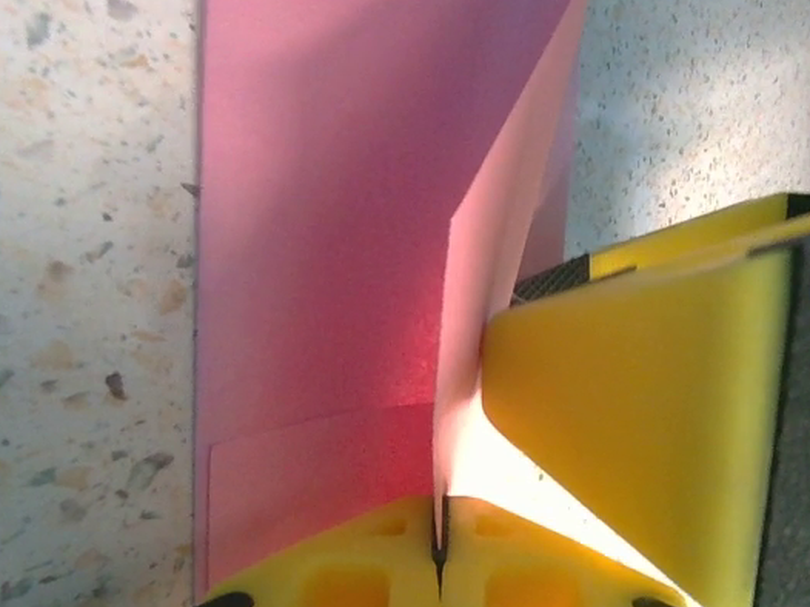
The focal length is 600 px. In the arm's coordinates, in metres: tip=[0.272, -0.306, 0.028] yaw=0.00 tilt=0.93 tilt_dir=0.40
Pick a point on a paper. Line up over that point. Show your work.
Paper: at (324, 247)
Where the gripper would land: (365, 496)
Gap right in the picture ≈ -0.008 m
Gap up in the picture ≈ 0.043 m
Picture right, in the arm's axes = (cos(yaw), sin(yaw)) = (cos(0.00), sin(0.00)) = (1.000, 0.000)
Picture up, in the arm's axes = (-sin(yaw), cos(yaw)) = (0.000, 1.000)
Move = gap right * picture right + gap up * picture up = -0.008 * (1.000, 0.000) + 0.043 * (0.000, 1.000) = (-0.008, 0.043) m
Goal = tip + move = (0.272, -0.306) + (-0.008, 0.043) = (0.264, -0.263) m
Distance to move = sqrt((-0.008)^2 + 0.043^2) = 0.044 m
Lined up before the move (within 0.02 m)? 0.044 >= 0.02, so no
